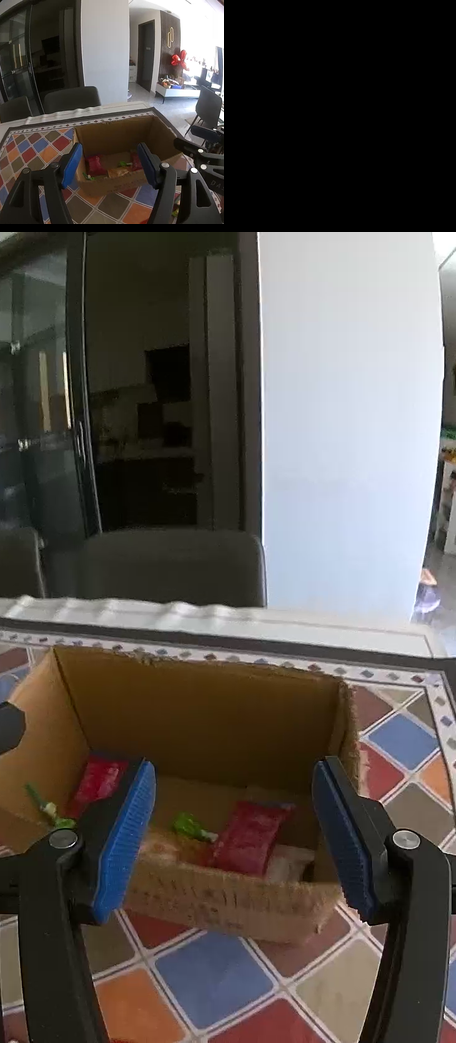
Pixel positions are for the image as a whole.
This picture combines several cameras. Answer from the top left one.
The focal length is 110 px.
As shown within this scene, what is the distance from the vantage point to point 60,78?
2.83m

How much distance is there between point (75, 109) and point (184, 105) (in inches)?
104.36

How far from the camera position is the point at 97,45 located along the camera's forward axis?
1.08 meters

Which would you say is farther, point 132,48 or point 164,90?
point 132,48

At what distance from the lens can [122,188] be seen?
8.05 inches

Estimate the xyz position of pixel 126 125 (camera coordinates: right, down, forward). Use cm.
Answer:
(4.0, 3.5, 28.7)

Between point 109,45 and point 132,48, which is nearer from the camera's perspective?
point 109,45

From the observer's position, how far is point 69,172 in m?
0.07

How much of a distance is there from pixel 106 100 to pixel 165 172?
1459 millimetres

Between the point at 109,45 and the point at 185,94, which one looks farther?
the point at 185,94

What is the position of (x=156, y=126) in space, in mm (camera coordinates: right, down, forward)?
(133, 43, 292)

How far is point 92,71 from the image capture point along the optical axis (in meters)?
1.24

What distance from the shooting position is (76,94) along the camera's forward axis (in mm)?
639

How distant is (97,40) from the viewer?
1048mm

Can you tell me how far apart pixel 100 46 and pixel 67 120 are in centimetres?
100.9

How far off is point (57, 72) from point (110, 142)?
3165 millimetres

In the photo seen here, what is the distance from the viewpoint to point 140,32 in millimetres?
2575
